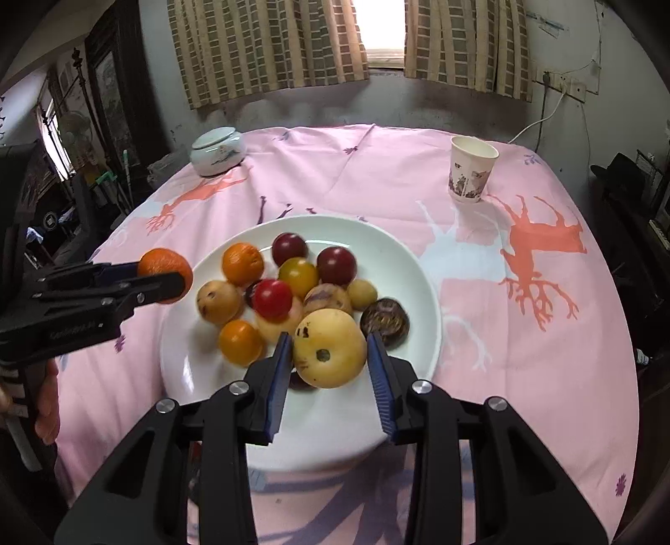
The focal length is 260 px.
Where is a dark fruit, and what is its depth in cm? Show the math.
Position in the image: (385, 323)
Endpoints: (365, 310), (408, 332)
Apparent size = sqrt((408 - 365)**2 + (332 - 310)**2) = 48 px
True size ~ 4.0 cm
Distance = focal length * true size / apparent size = 260 * 4.0 / 48 = 21.7 cm
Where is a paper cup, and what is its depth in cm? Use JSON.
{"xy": [472, 173], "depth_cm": 29.0}
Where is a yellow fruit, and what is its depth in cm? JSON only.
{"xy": [330, 354], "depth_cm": 10.4}
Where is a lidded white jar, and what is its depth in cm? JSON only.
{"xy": [217, 151], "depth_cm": 47.1}
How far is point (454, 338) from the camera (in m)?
0.204
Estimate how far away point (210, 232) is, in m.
0.344
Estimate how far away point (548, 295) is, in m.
0.204
